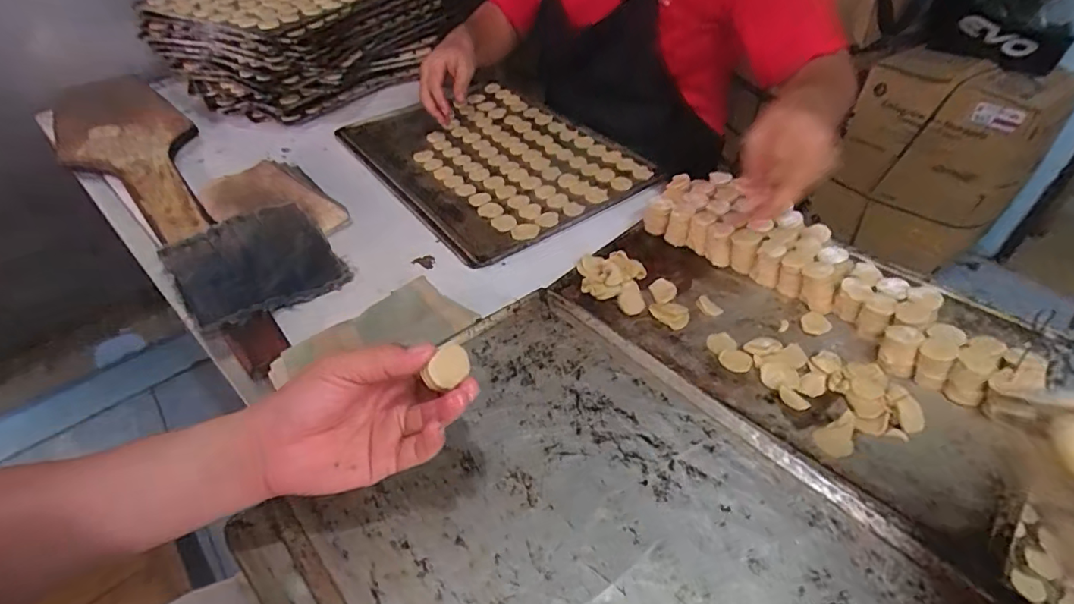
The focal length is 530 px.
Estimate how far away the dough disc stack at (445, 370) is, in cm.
33.8
